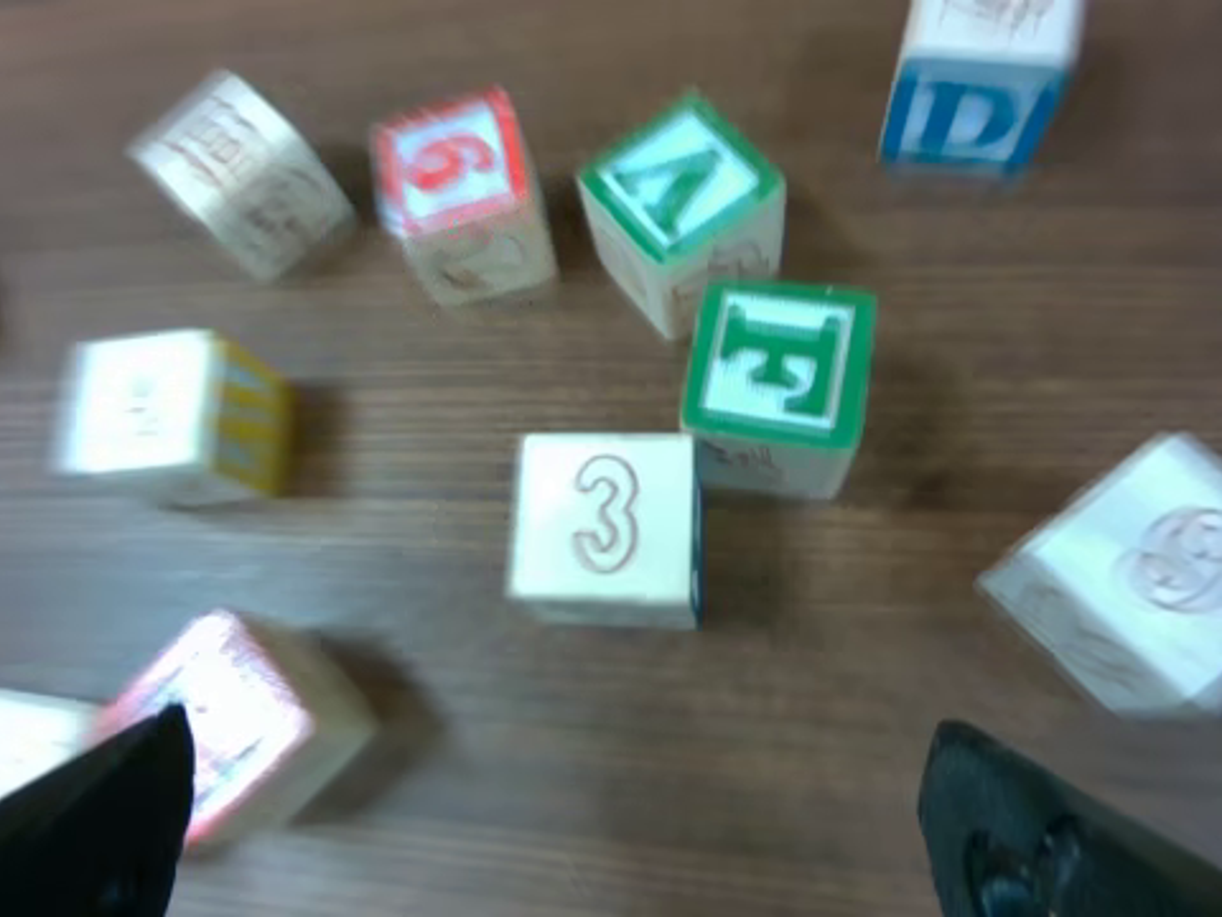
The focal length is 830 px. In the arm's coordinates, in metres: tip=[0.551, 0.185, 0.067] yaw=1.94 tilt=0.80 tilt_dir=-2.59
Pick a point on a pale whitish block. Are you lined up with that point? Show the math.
Pale whitish block: pixel (1172, 587)
Going straight down, the gripper lands at: (622, 762)
Error right in the picture ≈ 0.087 m
Error up in the picture ≈ 0.025 m
Picture right, in the arm's axes = (cos(yaw), sin(yaw)) = (cos(1.94), sin(1.94)) = (-0.361, 0.933)
Picture up, in the arm's axes = (-sin(yaw), cos(yaw)) = (-0.933, -0.361)
Move = error right × picture right + error up × picture up = 0.087 × (-0.361, 0.933) + 0.025 × (-0.933, -0.361) = (-0.055, 0.072) m
New position = tip + move = (0.551, 0.185) + (-0.055, 0.072) = (0.496, 0.257) m
Distance to move = √((-0.055)² + 0.072²) = 0.091 m
Lined up (within 0.02 m)? 0.091 ≥ 0.02, so no
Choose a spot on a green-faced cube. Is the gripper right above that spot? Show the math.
Green-faced cube: pixel (777, 383)
Going straight down, the gripper lands at: (622, 762)
Error right in the picture ≈ 0.032 m
Error up in the picture ≈ 0.063 m
Picture right, in the arm's axes = (cos(yaw), sin(yaw)) = (cos(1.94), sin(1.94)) = (-0.361, 0.933)
Picture up, in the arm's axes = (-sin(yaw), cos(yaw)) = (-0.933, -0.361)
Move = error right × picture right + error up × picture up = 0.032 × (-0.361, 0.933) + 0.063 × (-0.933, -0.361) = (-0.070, 0.007) m
New position = tip + move = (0.551, 0.185) + (-0.070, 0.007) = (0.481, 0.192) m
Distance to move = √((-0.070)² + 0.007²) = 0.070 m
Lined up (within 0.02 m)? 0.070 ≥ 0.02, so no
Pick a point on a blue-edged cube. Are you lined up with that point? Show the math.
Blue-edged cube: pixel (986, 59)
Going straight down, the gripper lands at: (622, 762)
Error right in the picture ≈ 0.076 m
Error up in the picture ≈ 0.127 m
Picture right, in the arm's axes = (cos(yaw), sin(yaw)) = (cos(1.94), sin(1.94)) = (-0.361, 0.933)
Picture up, in the arm's axes = (-sin(yaw), cos(yaw)) = (-0.933, -0.361)
Move = error right × picture right + error up × picture up = 0.076 × (-0.361, 0.933) + 0.127 × (-0.933, -0.361) = (-0.146, 0.025) m
New position = tip + move = (0.551, 0.185) + (-0.146, 0.025) = (0.405, 0.210) m
Distance to move = √((-0.146)² + 0.025²) = 0.148 m
Lined up (within 0.02 m)? 0.148 ≥ 0.02, so no
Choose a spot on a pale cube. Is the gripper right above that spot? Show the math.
Pale cube: pixel (459, 192)
Going straight down, the gripper lands at: (622, 762)
Error right in the picture ≈ -0.029 m
Error up in the picture ≈ 0.112 m
Picture right, in the arm's axes = (cos(yaw), sin(yaw)) = (cos(1.94), sin(1.94)) = (-0.361, 0.933)
Picture up, in the arm's axes = (-sin(yaw), cos(yaw)) = (-0.933, -0.361)
Move = error right × picture right + error up × picture up = -0.029 × (-0.361, 0.933) + 0.112 × (-0.933, -0.361) = (-0.094, -0.067) m
New position = tip + move = (0.551, 0.185) + (-0.094, -0.067) = (0.457, 0.118) m
Distance to move = √((-0.094)² + (-0.067)²) = 0.115 m
Lined up (within 0.02 m)? 0.115 ≥ 0.02, so no
